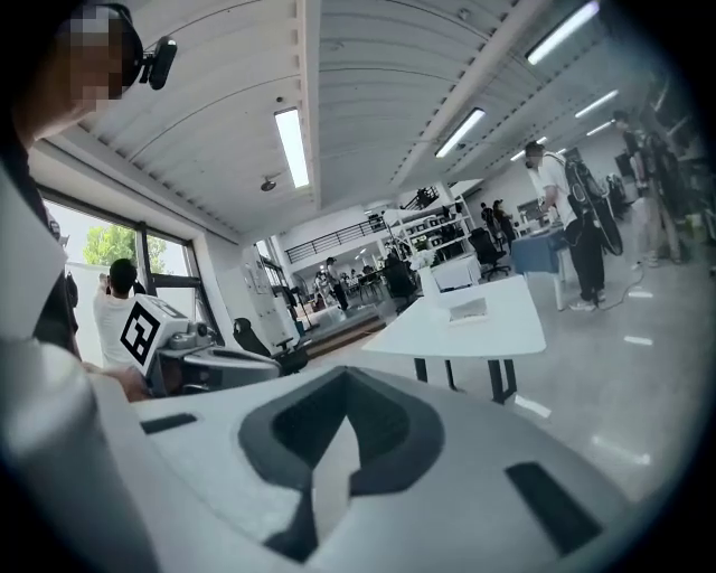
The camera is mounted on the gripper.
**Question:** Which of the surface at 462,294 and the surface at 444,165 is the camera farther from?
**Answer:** It would be the surface at 444,165.

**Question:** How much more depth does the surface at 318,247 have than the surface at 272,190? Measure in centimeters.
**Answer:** Roughly 215 cm.

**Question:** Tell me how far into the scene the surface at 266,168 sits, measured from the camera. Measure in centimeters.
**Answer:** The depth is 188 cm.

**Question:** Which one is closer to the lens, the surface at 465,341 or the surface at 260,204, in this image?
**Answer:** The surface at 465,341 is closer.

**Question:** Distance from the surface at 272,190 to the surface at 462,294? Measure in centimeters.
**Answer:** Straight line: 292 cm.

